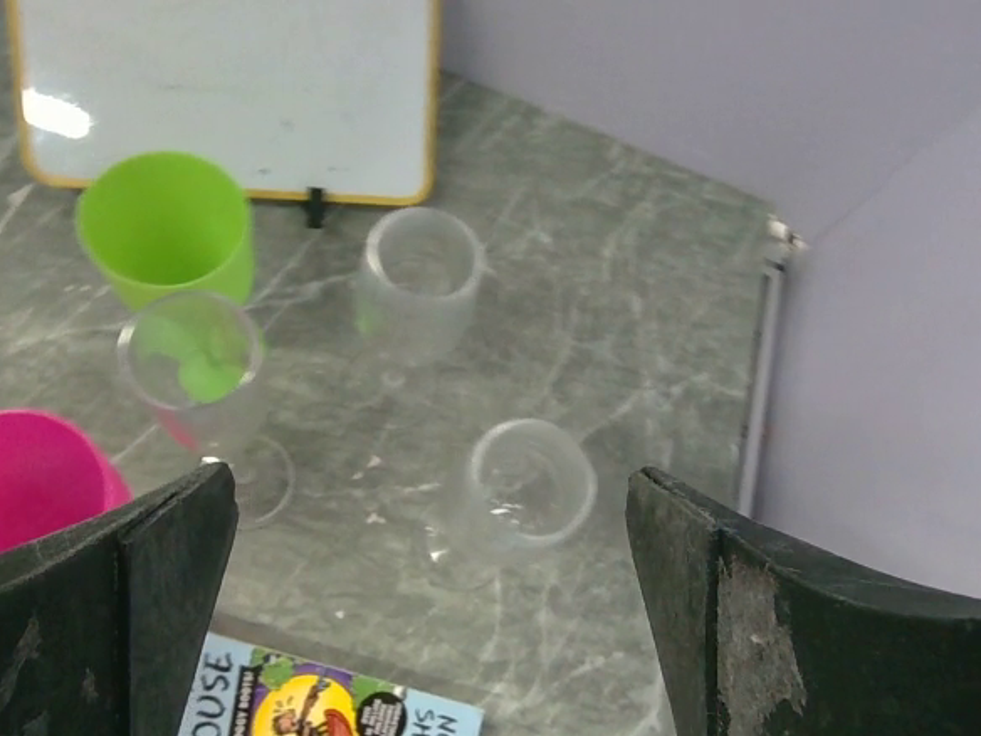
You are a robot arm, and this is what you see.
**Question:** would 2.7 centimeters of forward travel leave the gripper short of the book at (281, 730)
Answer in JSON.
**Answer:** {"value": false}

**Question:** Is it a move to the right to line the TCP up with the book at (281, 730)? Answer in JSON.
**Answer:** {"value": false}

